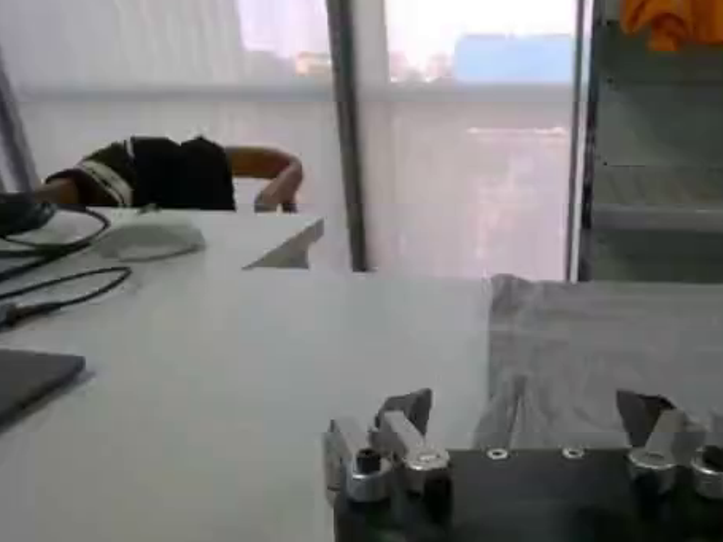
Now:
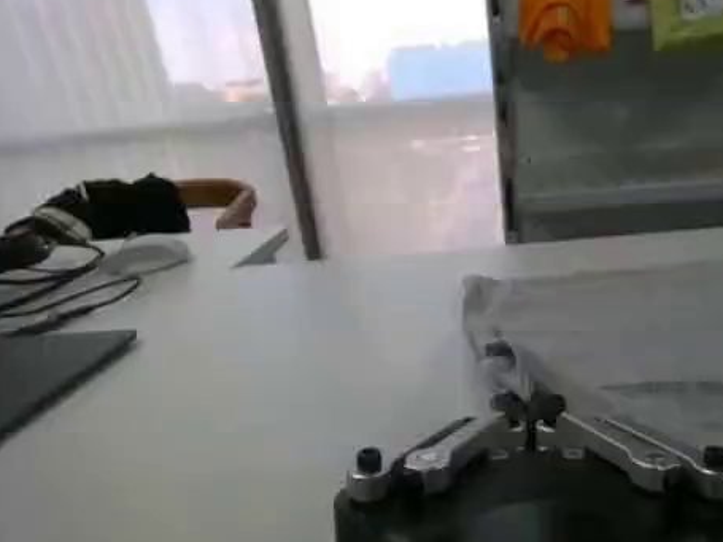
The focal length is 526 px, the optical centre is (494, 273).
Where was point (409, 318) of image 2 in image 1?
[462, 395]
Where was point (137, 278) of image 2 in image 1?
[127, 269]
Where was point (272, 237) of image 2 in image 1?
[304, 230]
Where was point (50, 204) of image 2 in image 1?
[94, 157]
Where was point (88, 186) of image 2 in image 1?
[135, 143]
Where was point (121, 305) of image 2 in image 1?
[95, 306]
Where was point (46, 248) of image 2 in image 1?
[46, 213]
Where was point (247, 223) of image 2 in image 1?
[289, 201]
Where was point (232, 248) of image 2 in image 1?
[252, 241]
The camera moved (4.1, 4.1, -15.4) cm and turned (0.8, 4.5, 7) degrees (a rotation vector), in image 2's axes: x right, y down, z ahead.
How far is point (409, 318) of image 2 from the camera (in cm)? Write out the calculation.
Same point in image 1: (462, 395)
Lens distortion: small
With the camera's turn undone = (462, 395) rotated by (-0.8, -4.5, -7) degrees = (436, 409)
Disparity in y = 409 − 318 = 91 px
Pixels from centre = 409 − 273 = 136 px
Depth = (focal length × move down − pixels from centre × move ahead) ÷ disparity = (526 × 4.1 − 136 × (-15.4)) ÷ 91 = (2156.6 − (-2094.4)) ÷ 91 = 4251 ÷ 91 = 46.7 cm
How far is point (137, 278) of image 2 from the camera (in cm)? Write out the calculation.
Same point in image 1: (127, 269)
Lens distortion: small
With the camera's turn undone = (127, 269) rotated by (-0.8, -4.5, -7) degrees = (65, 326)
Disparity in x = 65 − 137 = -72 px
Pixels from centre = 65 − 494 = -429 px
Depth = (focal length × move right − pixels from centre × move ahead) ÷ disparity = (526 × 4.1 − (-429) × (-15.4)) ÷ (-72) = (2156.6 − 6606.6) ÷ (-72) = -4450 ÷ (-72) = 61.8 cm
